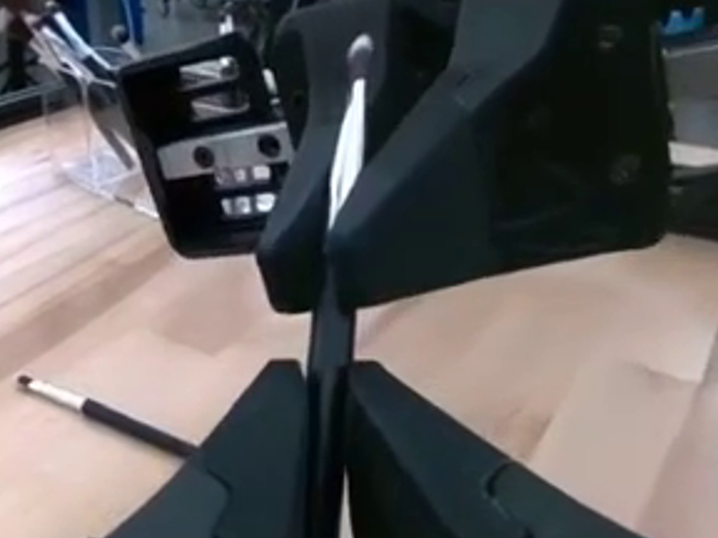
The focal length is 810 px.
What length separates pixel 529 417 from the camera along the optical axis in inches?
13.35

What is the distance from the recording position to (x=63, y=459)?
29.1 centimetres

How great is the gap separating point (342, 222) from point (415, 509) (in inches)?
1.99

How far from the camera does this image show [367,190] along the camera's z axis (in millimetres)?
120

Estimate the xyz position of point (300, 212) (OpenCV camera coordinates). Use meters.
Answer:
(-0.009, -0.008, 0.115)

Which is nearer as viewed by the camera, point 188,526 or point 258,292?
point 188,526

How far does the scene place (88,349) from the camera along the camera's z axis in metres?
0.357

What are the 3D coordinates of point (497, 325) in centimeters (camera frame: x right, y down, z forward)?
(6.5, 2.7, 40.3)

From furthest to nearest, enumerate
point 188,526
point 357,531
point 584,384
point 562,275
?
1. point 562,275
2. point 584,384
3. point 357,531
4. point 188,526

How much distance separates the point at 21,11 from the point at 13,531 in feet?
1.144

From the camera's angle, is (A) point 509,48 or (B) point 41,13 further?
(B) point 41,13

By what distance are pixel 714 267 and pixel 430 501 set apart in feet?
1.474

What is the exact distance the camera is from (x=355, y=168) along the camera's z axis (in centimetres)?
12.4

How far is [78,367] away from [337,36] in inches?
9.29

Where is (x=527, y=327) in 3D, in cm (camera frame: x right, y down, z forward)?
(7.9, 2.8, 40.2)

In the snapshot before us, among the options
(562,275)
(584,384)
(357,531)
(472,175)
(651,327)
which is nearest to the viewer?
(357,531)

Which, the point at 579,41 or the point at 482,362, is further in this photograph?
the point at 482,362

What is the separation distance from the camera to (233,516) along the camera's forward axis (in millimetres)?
64

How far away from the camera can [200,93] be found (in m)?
0.189

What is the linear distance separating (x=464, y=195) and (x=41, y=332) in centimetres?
29.0

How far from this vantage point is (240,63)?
0.604ft

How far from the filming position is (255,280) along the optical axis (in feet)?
1.400
